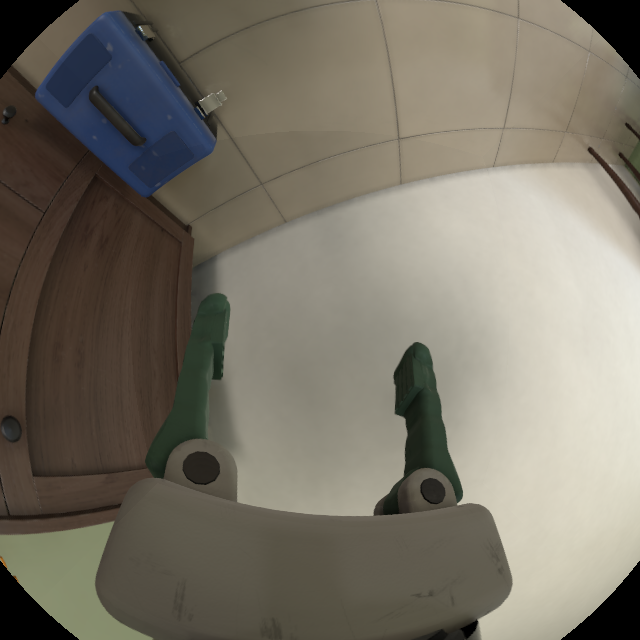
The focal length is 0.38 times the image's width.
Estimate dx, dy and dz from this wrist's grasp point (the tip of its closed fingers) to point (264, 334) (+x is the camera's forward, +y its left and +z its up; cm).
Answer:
(58.9, 16.9, -3.3)

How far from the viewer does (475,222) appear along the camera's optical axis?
2.095ft

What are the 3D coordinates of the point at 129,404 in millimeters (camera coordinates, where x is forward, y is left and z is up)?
(330, 354, -157)

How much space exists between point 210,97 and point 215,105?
23mm

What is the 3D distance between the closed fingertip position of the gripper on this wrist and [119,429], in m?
0.422

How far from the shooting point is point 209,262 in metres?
0.896

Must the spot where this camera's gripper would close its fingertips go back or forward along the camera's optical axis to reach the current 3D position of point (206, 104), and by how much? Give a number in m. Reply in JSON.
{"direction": "forward", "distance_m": 0.177}

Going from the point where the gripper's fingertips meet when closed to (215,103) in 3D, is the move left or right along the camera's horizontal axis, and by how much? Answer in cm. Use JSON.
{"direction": "left", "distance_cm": 21.4}

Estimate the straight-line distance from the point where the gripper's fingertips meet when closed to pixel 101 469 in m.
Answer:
0.424

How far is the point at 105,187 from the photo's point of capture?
343 mm

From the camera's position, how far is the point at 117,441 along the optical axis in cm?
27.3

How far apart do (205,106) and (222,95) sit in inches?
1.64

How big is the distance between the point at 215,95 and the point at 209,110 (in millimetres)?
38

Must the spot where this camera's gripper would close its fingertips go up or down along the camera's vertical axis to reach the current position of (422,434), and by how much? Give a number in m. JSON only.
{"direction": "down", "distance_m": 0.033}

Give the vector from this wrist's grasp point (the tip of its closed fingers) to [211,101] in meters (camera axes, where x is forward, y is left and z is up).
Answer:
(0.176, 0.220, 0.456)

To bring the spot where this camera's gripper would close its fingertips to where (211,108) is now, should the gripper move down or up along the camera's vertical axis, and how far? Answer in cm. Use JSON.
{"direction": "up", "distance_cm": 44.8}

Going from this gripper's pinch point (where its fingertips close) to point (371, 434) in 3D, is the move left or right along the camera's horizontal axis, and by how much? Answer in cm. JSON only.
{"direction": "right", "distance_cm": 13.2}

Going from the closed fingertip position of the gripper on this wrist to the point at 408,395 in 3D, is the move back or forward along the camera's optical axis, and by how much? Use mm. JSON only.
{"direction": "back", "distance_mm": 30}

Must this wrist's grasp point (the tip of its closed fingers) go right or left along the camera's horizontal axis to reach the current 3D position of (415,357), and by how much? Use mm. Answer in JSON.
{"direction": "right", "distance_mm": 53}

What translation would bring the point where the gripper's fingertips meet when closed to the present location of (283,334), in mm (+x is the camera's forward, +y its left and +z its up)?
(572, 107, -32)
